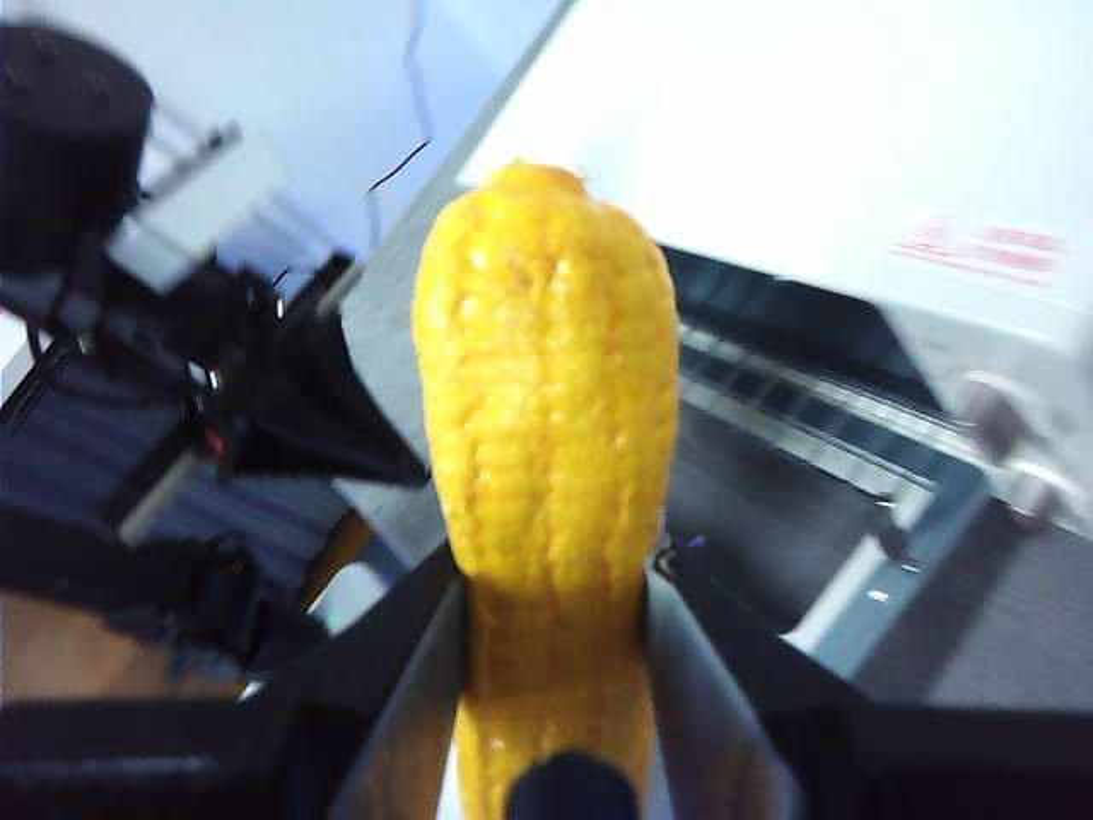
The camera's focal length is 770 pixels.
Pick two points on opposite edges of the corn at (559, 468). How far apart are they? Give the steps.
Physical size: about 8.8 cm
Endpoints: (528, 163), (589, 754)
Size in pixels = sqrt((589 - 528)^2 + (754 - 163)^2) = 594 px
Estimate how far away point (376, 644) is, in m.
0.091
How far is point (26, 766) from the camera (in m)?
0.052
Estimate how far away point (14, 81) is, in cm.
23.6
